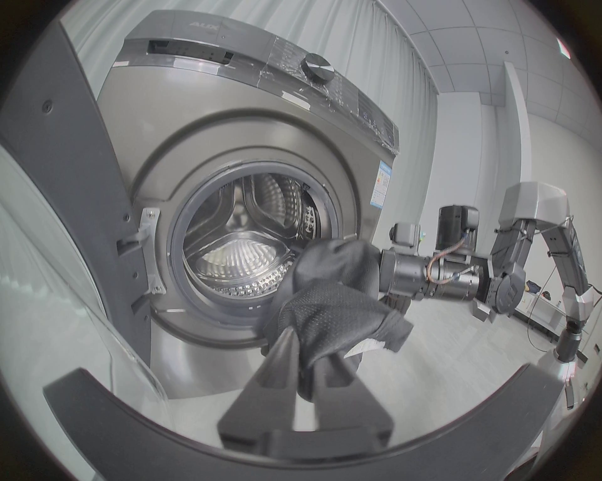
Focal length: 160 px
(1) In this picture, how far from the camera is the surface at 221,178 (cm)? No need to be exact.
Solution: I'd say 20 centimeters.
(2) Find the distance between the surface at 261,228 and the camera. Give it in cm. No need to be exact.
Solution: 57 centimeters, roughly.
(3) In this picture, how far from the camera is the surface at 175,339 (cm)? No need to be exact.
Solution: 22 centimeters, roughly.
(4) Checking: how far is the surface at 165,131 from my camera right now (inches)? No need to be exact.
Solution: It's about 5 inches away.
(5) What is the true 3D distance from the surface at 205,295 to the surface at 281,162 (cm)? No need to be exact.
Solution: ~29 centimeters
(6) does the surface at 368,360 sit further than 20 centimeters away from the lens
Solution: yes
